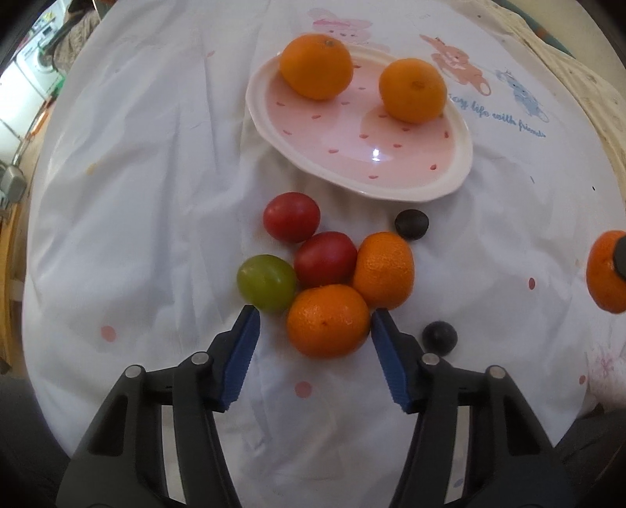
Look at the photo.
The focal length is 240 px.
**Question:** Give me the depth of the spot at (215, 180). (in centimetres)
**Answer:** It's about 14.3 centimetres away.

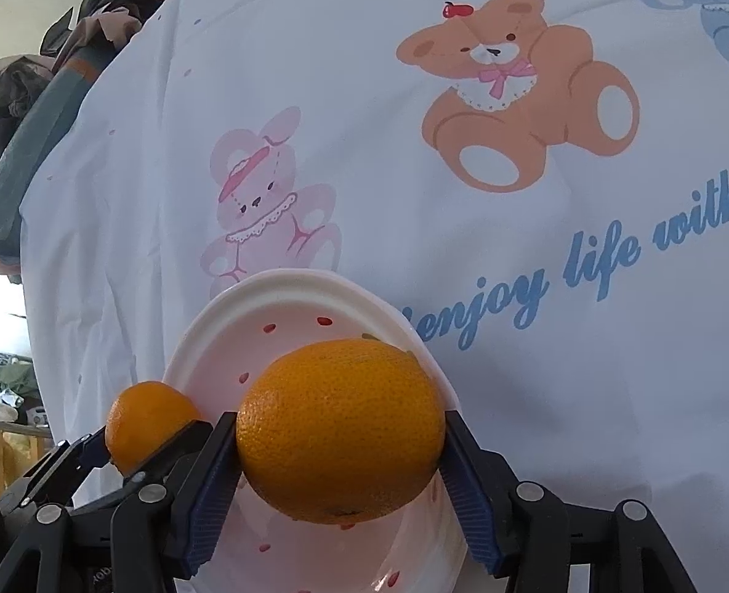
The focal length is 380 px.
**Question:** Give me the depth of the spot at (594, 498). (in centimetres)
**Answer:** It's about 9.8 centimetres away.

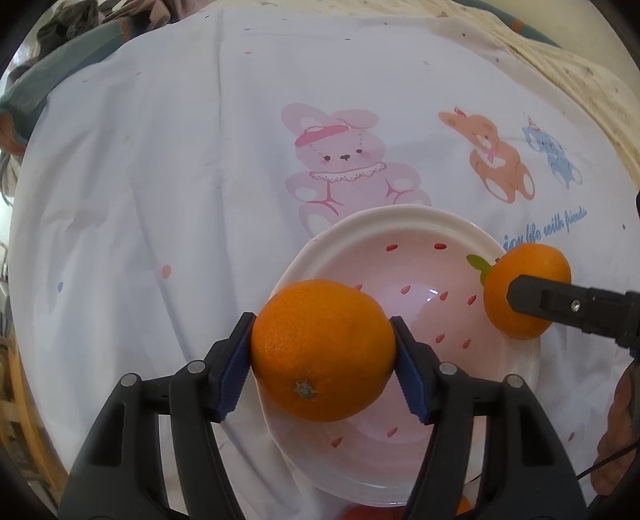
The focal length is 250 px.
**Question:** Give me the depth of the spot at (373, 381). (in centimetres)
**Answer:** It's about 8.2 centimetres away.

